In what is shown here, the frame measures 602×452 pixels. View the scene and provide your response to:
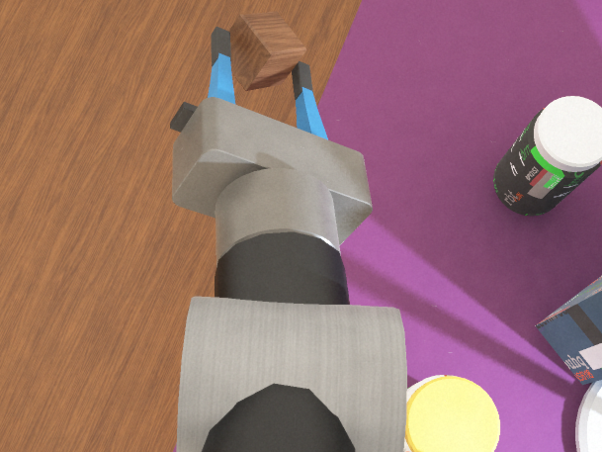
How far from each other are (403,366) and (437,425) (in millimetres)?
267

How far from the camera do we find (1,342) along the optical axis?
158.6 centimetres

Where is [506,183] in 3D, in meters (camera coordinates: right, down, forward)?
(0.176, -0.036, 0.757)

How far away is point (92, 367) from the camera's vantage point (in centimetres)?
158.2

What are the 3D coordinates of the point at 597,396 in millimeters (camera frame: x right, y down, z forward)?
(244, 140, 731)

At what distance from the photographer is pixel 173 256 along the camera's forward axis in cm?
164.6

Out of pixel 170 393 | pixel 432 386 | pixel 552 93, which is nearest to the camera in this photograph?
pixel 432 386

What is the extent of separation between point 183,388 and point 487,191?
496 millimetres

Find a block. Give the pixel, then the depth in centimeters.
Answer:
(263, 49), 53.7 centimeters

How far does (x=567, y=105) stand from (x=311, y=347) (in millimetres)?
395

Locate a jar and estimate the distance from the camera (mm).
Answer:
[554, 155], 667 mm

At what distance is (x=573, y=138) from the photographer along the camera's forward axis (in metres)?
0.67

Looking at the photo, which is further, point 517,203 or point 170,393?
point 170,393

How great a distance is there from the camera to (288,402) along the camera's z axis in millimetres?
353

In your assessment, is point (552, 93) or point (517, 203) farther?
point (552, 93)

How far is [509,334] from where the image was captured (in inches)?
29.89

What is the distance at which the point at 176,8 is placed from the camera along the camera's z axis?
1.79m

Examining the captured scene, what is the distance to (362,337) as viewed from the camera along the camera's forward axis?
1.226 feet

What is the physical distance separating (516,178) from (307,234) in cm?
35.6
